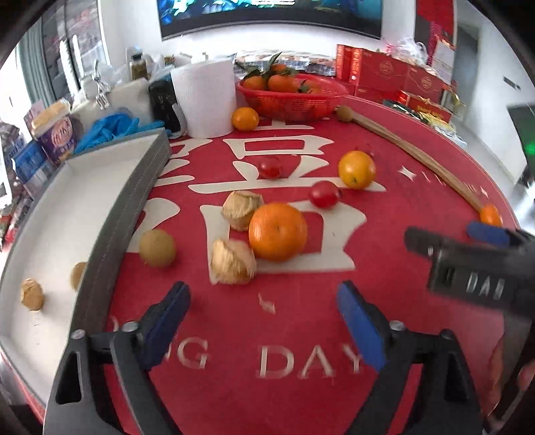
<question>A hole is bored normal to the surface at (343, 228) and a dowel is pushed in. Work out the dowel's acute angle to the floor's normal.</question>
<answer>Approx. 0 deg.</answer>
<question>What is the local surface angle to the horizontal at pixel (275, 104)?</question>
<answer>Approx. 63 deg.</answer>
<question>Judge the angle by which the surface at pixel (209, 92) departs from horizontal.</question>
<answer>Approx. 88 deg.</answer>
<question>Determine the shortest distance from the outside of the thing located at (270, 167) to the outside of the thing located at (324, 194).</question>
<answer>Approx. 3.4 cm.</answer>
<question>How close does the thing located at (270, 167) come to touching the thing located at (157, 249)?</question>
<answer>Approx. 9.1 cm.</answer>
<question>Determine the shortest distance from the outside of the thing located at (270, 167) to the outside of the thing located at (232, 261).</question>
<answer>Approx. 7.7 cm.</answer>
